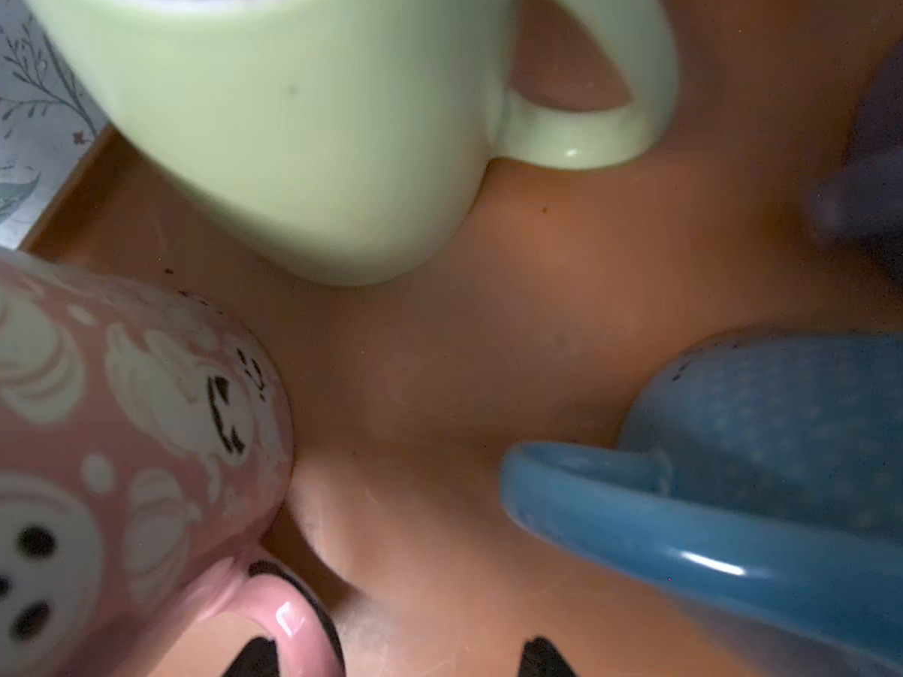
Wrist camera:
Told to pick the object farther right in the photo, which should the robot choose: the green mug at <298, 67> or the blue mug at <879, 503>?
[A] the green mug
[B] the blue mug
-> B
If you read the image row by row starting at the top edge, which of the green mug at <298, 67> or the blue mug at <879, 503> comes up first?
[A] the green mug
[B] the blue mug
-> A
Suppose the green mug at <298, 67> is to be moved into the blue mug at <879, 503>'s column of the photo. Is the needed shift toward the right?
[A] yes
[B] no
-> A
